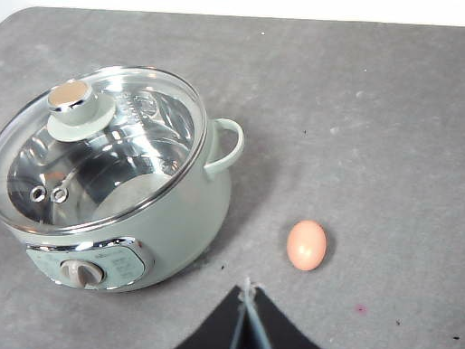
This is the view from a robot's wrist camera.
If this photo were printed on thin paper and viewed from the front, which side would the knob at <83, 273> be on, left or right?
Left.
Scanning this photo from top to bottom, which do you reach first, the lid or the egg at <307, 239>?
The lid.
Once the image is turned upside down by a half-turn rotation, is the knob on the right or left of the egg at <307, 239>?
Right.
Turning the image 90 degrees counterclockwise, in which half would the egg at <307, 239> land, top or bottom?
Top.
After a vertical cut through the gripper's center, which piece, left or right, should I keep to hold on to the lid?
Left.
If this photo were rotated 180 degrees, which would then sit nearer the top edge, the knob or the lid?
The knob.
